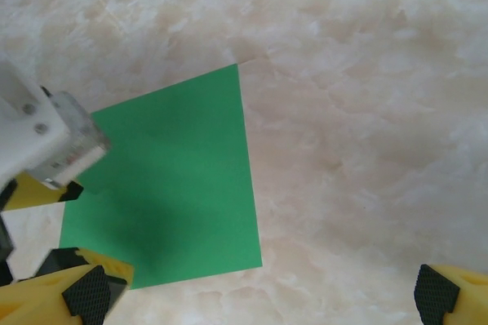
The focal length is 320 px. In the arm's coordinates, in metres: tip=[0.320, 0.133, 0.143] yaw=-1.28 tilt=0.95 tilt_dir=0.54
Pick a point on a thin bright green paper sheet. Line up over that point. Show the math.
Thin bright green paper sheet: at (164, 207)
Spot straight below the gripper: (327, 300)
Error right in the picture ≈ -0.130 m
Error up in the picture ≈ 0.075 m
Picture right, in the arm's axes = (cos(yaw), sin(yaw)) = (cos(-1.28), sin(-1.28)) = (0.287, -0.958)
Picture up, in the arm's axes = (-sin(yaw), cos(yaw)) = (0.958, 0.287)
Move = error right · picture right + error up · picture up = -0.130 · (0.287, -0.958) + 0.075 · (0.958, 0.287) = (0.035, 0.146) m
Goal = tip + move = (0.320, 0.133) + (0.035, 0.146) = (0.355, 0.279) m
Length of the move = √(0.035² + 0.146²) = 0.150 m
Lined up already (within 0.02 m)? 0.150 ≥ 0.02, so no
